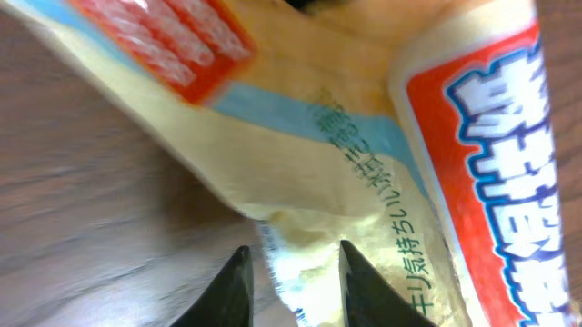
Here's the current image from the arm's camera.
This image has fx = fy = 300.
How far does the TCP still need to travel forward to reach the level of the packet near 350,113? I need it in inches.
Approximately 1.0 inches.
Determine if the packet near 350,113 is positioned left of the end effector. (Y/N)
N.
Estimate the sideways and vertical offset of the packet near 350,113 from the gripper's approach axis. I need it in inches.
0.8 inches right, then 1.8 inches up.
